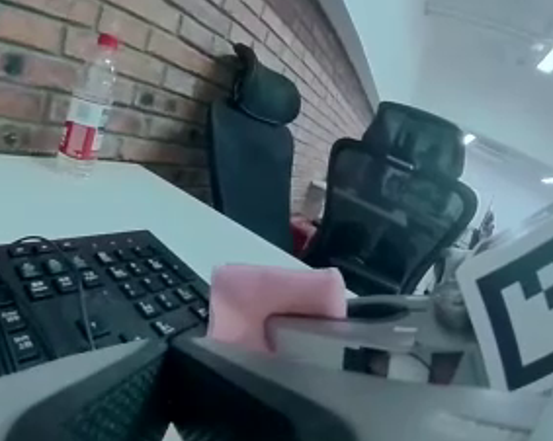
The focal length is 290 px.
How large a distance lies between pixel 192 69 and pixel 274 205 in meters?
0.44

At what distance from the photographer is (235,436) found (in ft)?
0.24

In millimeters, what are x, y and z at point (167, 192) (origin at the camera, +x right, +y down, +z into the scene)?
(-195, -51, 510)

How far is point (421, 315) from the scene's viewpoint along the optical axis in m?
0.18

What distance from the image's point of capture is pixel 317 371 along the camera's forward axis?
0.284 ft

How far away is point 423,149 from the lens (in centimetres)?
96.9

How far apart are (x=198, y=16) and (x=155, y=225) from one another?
518 mm

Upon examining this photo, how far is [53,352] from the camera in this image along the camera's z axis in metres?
0.12

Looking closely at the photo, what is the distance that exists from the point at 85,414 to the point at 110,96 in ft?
1.43

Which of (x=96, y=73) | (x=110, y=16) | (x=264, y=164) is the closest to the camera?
(x=96, y=73)

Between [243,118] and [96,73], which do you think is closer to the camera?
[96,73]

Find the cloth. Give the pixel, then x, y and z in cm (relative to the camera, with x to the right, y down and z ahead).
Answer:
(270, 299), at (-0.3, 5.5, 21.0)

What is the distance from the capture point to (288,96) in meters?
0.82

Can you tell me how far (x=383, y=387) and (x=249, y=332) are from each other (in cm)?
15.2

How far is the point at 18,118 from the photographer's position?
1.073 ft

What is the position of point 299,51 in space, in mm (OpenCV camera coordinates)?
(122, -632, 1070)

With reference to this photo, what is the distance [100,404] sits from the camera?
0.06m

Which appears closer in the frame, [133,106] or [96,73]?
[96,73]
